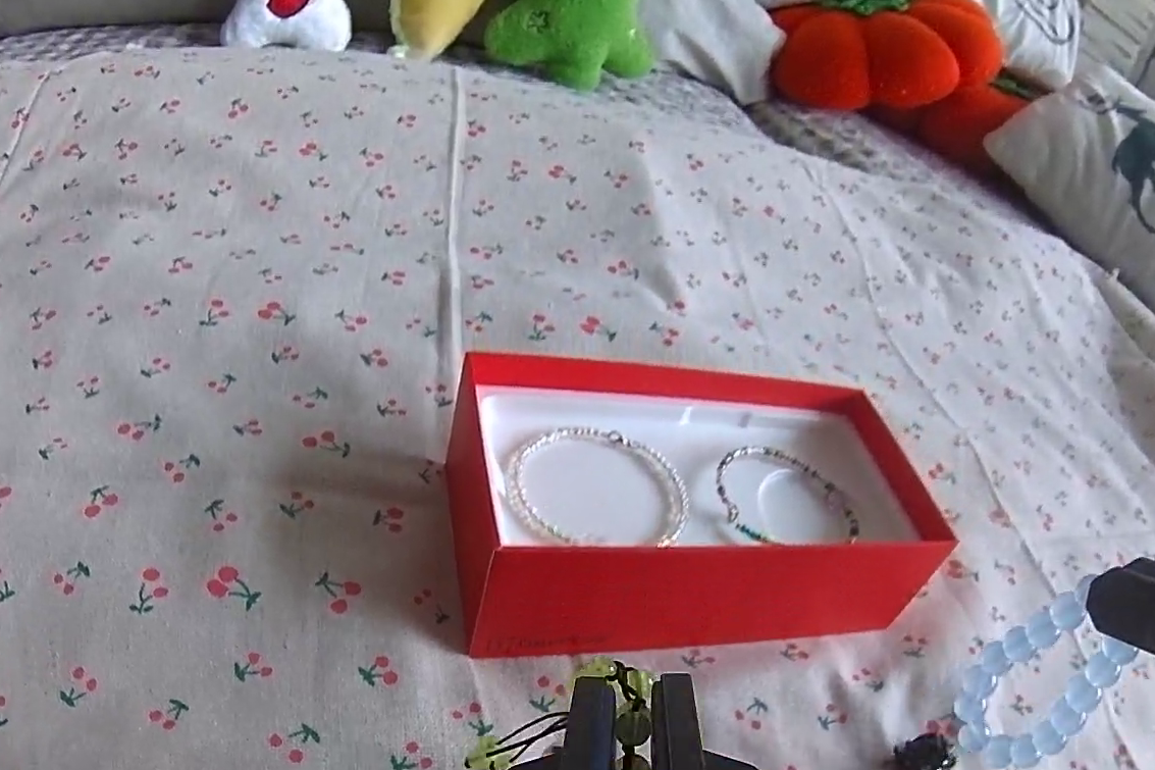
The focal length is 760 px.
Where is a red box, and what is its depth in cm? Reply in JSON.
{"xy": [541, 596], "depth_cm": 22.8}
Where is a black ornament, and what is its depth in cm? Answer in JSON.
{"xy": [927, 761], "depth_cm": 25.4}
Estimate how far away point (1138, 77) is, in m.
1.074
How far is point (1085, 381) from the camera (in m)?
0.551
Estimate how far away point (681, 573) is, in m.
0.238
